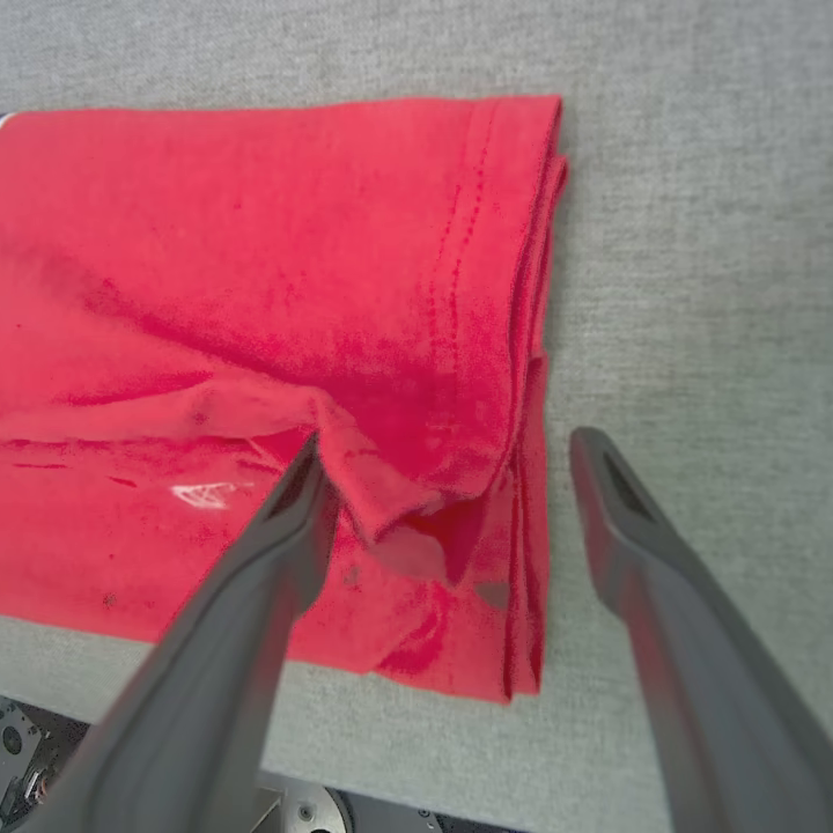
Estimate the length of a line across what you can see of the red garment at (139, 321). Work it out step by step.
Physical size ≈ 14.1 cm
Endpoints: (139, 112), (139, 638)
Size in pixels = 638 - 112 = 526 px
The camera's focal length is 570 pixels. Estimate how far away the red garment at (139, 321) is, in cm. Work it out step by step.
Depth = focal length · physical size / size in pixels = 570 · 14.1 / 526 = 15.3 cm
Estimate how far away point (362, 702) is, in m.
0.153
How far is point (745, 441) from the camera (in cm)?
11.7
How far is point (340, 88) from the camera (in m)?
0.133
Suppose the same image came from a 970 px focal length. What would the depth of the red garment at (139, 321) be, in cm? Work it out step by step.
Depth = focal length · physical size / size in pixels = 970 · 14.1 / 526 = 26.0 cm
